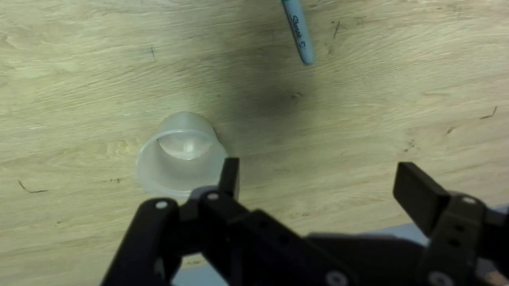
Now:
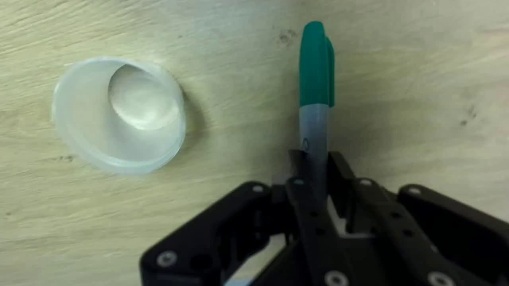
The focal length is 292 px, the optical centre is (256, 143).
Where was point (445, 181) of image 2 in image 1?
[391, 186]
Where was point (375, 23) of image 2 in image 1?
[356, 89]
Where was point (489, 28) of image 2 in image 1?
[428, 93]
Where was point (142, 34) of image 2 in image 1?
[190, 95]
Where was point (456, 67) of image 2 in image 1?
[405, 116]
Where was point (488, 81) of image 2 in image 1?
[424, 125]
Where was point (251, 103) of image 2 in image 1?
[264, 139]
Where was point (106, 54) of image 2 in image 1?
[159, 107]
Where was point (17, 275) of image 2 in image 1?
[60, 267]
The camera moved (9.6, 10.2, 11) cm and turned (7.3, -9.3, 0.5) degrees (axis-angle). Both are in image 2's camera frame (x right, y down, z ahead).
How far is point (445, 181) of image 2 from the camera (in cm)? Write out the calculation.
Same point in image 1: (391, 186)
Lens distortion: small
Without the rotation = (391, 186) rotated by (-7.3, 9.3, -0.5) degrees = (460, 230)
Parallax in y = 230 - 181 = 49 px
Pixels from centre = 230 - 143 = 87 px
Depth = (focal length * move down - pixels from centre * move ahead) / parallax = (292 * 10.2 - 87 * 11) / 49 = (2978.4 - 957) / 49 = 2021.4 / 49 = 41.3 cm
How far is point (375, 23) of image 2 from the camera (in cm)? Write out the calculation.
Same point in image 1: (356, 89)
Lens distortion: small
Without the rotation = (356, 89) rotated by (-7.3, 9.3, -0.5) degrees = (410, 123)
Parallax in y = 123 - 23 = 100 px
Pixels from centre = 123 - 143 = -20 px
Depth = (focal length * move down - pixels from centre * move ahead) / parallax = (292 * 10.2 - (-20) * 11) / 100 = (2978.4 - (-220)) / 100 = 3198.4 / 100 = 32.0 cm
